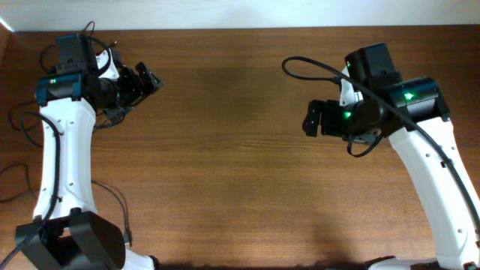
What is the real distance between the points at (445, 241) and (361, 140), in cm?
24.3
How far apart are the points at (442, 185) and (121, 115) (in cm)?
60.9
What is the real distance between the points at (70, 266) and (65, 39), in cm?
35.7
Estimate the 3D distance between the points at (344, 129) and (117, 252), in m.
0.41
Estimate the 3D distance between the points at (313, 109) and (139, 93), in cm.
33.6
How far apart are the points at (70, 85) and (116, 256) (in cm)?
25.6
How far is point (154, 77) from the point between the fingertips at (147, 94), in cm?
5.9
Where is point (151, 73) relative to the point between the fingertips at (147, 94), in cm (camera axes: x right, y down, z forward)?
2.4, -3.6, -5.5
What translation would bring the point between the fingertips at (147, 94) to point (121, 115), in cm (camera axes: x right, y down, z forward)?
-4.7, 5.0, -3.8
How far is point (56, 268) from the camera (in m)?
0.44
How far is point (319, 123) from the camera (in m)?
0.62
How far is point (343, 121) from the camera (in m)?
0.59
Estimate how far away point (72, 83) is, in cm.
50.8
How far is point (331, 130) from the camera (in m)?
0.61
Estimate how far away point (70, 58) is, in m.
0.57
